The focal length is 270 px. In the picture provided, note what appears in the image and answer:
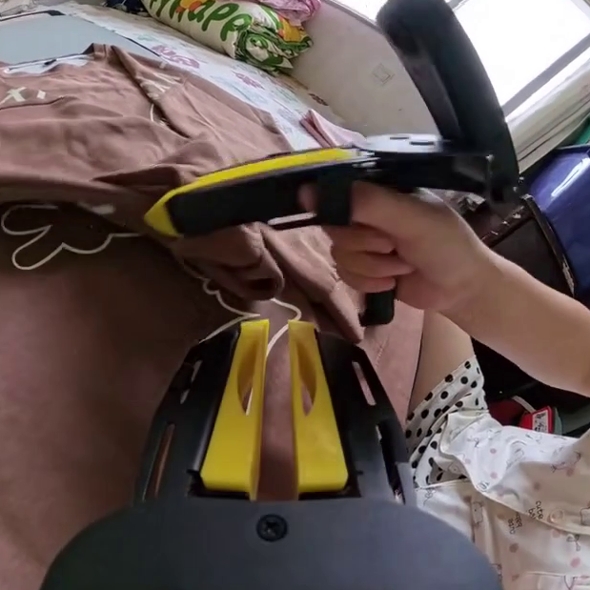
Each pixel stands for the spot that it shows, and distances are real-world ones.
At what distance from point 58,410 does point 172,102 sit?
586 mm

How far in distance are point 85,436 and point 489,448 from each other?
0.707 metres

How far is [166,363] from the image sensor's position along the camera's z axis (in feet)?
0.699

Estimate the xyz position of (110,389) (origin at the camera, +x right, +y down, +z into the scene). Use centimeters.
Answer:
(-14.7, 7.3, 17.2)

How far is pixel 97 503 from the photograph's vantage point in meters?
0.120

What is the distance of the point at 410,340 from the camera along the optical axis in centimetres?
45.6

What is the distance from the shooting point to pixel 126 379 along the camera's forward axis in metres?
0.184

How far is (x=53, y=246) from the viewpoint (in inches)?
7.49

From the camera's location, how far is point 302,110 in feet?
4.099

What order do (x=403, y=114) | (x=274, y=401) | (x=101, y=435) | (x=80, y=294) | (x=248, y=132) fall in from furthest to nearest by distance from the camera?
(x=403, y=114)
(x=248, y=132)
(x=274, y=401)
(x=80, y=294)
(x=101, y=435)

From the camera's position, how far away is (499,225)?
3.059 ft

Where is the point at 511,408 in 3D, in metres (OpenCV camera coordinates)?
(1.022, 0.498, 0.939)

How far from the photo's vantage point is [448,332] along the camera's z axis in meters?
0.657

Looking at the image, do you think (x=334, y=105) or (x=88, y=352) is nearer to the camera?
(x=88, y=352)

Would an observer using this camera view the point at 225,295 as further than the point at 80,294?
Yes

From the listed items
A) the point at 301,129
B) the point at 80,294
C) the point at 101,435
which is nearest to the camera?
the point at 101,435

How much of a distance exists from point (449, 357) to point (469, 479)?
314mm

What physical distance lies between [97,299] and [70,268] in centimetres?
4.5

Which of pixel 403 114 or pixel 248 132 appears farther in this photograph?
pixel 403 114

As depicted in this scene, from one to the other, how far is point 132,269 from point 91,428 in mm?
154

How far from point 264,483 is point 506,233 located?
1236 millimetres

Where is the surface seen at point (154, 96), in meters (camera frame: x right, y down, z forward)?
(-0.280, -0.420, 0.422)

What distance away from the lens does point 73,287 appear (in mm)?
190
